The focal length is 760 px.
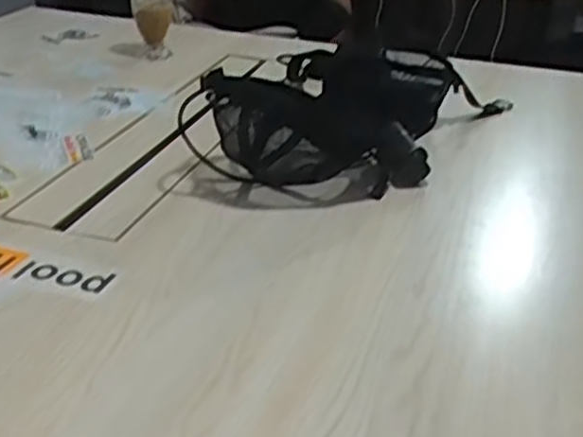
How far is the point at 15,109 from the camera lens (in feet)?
3.876

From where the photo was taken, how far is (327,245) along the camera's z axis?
2.738 ft

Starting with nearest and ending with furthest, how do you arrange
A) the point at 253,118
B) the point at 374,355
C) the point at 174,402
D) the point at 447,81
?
1. the point at 174,402
2. the point at 374,355
3. the point at 253,118
4. the point at 447,81

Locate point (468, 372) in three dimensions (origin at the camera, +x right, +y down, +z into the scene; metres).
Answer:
(0.154, 0.134, 0.657)

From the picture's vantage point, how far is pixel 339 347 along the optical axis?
2.199ft

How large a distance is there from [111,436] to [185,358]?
10.3cm

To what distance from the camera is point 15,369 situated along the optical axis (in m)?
0.631

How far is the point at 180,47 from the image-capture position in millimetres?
1509

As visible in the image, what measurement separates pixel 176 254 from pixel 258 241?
93 mm

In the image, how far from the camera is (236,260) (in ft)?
2.621

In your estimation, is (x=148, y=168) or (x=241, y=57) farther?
(x=241, y=57)

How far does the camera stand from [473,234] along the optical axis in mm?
865

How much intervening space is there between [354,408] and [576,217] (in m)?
0.472

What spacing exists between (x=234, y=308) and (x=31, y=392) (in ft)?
0.638

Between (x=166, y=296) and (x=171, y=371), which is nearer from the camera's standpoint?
(x=171, y=371)

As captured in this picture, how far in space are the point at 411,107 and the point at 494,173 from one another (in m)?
0.249

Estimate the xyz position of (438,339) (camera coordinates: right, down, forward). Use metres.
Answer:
(0.135, 0.111, 0.693)

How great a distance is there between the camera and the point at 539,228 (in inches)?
33.34

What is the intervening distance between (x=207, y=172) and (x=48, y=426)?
0.464 metres

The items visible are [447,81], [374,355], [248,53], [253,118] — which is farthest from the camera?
[248,53]

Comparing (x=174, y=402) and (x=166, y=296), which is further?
(x=166, y=296)

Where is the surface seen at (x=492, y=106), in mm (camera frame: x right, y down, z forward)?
(330, -184, 1240)

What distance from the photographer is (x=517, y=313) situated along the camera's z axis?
735 millimetres
